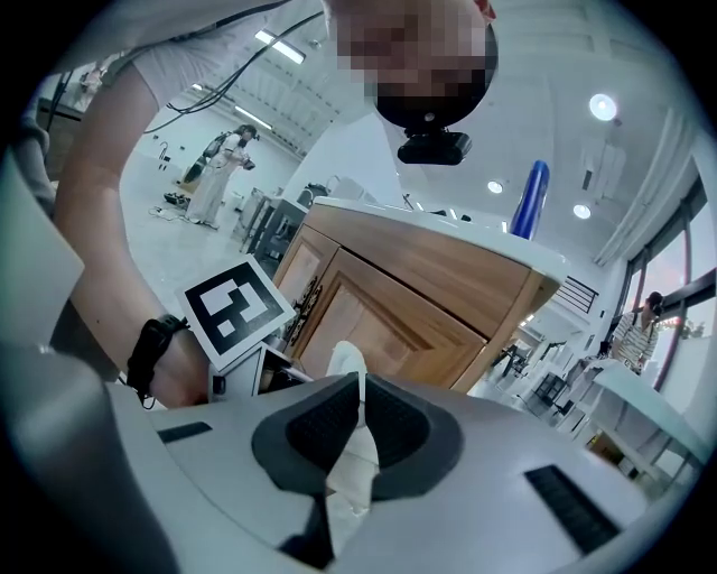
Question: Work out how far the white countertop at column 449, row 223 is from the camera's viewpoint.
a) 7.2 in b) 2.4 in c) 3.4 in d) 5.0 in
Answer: a

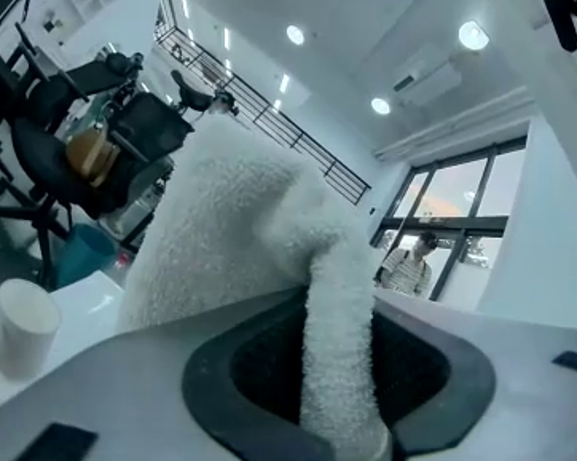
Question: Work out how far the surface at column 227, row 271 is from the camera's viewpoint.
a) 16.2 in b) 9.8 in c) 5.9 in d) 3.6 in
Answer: d

